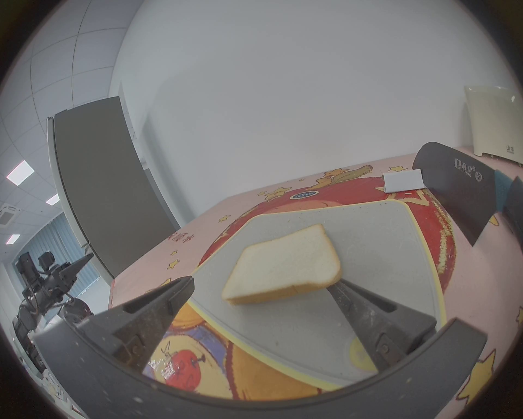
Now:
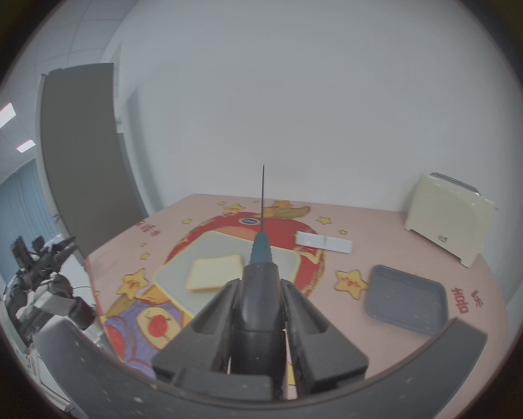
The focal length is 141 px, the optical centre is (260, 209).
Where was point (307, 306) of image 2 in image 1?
on the gripper
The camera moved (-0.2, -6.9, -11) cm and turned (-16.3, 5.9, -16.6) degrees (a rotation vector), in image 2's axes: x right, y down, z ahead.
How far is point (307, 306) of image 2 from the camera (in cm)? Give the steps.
Match in image 1: it moves with the camera, so can't triangulate
Depth ≈ 6.1 cm
